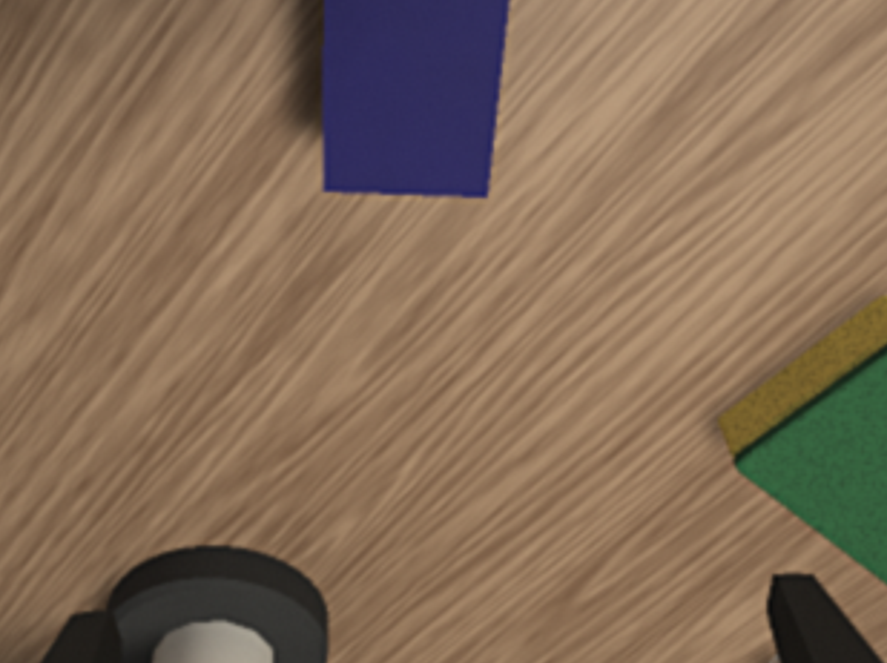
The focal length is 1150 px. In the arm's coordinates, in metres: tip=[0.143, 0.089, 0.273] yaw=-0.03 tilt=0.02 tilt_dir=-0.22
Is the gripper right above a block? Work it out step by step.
Block: at (414, 15)
Going straight down, the gripper lands at: (395, 14)
Offset right in the image ≈ 0.005 m
Offset up in the image ≈ -0.001 m
Image right, in the arm's axes = (cos(yaw), sin(yaw)) = (cos(-0.03), sin(-0.03)) = (1.000, -0.030)
Image up, in the arm's axes = (-sin(yaw), cos(yaw)) = (0.030, 1.000)
Move = offset right × image right + offset up × image up = 0.005 × (1.000, -0.030) + (-0.001) × (0.030, 1.000) = (0.005, -0.001) m
Target = tip + move = (0.143, 0.089) + (0.005, -0.001) = (0.148, 0.088) m
Length of the move = √(0.005² + (-0.001)²) = 0.005 m
Lined up (within 0.02 m)? 0.005 < 0.02, so yes
